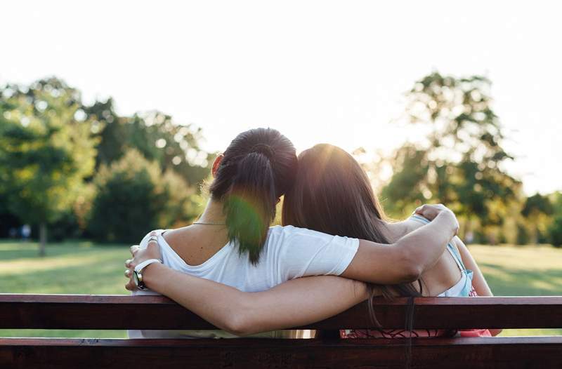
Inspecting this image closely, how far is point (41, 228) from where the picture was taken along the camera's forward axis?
28594 millimetres

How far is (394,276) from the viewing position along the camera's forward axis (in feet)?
6.68

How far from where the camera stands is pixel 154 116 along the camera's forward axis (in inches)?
2435

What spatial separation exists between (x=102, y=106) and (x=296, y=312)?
61400mm

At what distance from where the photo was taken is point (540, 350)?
2.07m

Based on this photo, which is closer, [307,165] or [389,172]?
[307,165]

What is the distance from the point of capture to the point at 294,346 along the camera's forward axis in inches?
76.9

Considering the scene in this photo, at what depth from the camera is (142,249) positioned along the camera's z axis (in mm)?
2275

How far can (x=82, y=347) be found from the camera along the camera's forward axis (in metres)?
1.92

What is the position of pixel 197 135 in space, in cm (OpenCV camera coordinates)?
(-925, -542, 6331)

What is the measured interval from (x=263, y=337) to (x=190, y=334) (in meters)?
0.34

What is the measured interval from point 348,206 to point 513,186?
3490cm

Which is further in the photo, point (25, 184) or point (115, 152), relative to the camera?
point (115, 152)

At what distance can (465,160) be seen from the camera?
3466cm

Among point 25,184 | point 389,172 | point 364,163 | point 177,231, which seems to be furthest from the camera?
point 389,172

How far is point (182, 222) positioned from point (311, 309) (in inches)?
1643

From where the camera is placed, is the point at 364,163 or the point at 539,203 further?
the point at 539,203

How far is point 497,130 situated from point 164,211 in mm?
23234

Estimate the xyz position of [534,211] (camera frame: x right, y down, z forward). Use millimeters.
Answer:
(16318, 1743, 36719)

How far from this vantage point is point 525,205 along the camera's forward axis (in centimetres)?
3659

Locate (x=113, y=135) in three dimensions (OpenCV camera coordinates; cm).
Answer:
(-1728, -504, 5878)

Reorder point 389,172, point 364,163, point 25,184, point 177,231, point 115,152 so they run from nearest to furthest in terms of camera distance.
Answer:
point 177,231 → point 364,163 → point 25,184 → point 389,172 → point 115,152

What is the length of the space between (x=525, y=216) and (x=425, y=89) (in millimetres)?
10622
